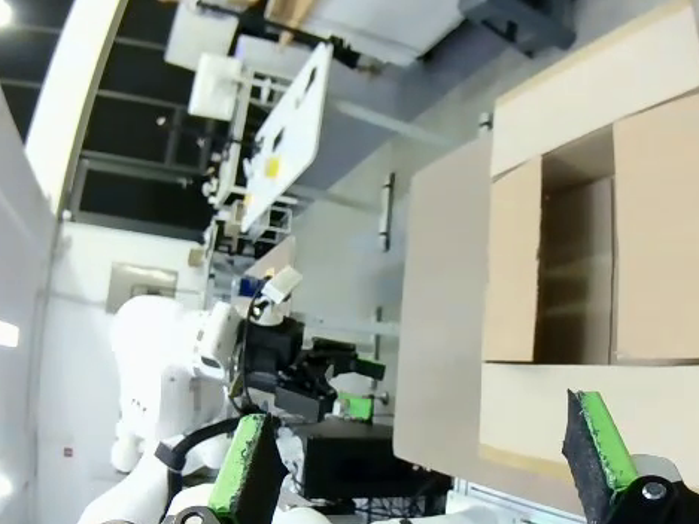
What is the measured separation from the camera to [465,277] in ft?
3.02

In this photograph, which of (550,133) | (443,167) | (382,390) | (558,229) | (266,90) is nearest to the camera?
(550,133)

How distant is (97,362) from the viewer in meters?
5.01

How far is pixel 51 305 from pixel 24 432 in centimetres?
131.6

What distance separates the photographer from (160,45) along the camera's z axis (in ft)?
16.83

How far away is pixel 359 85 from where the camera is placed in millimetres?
4213

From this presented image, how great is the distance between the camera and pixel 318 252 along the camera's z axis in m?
4.11

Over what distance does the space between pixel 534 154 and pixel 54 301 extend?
535.3 cm

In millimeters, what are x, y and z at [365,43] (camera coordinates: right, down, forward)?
(77, -1264, 2995)

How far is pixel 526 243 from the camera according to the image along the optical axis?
622mm

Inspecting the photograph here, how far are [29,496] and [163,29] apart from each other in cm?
478.5

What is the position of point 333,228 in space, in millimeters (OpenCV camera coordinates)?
(-118, -239, 3882)

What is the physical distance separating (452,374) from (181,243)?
199.22 inches

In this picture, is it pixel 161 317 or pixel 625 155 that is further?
pixel 161 317

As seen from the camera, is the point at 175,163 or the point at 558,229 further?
the point at 175,163

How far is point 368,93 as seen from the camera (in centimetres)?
402.6

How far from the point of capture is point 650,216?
1.483 feet

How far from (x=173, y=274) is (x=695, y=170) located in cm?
549.6

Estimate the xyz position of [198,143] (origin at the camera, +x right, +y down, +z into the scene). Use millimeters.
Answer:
(-1557, -1220, 5405)

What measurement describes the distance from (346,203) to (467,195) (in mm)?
2324

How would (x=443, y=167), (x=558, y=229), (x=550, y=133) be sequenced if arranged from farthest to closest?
(x=443, y=167) > (x=558, y=229) > (x=550, y=133)

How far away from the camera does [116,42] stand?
496.1 cm

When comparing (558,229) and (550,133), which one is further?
(558,229)
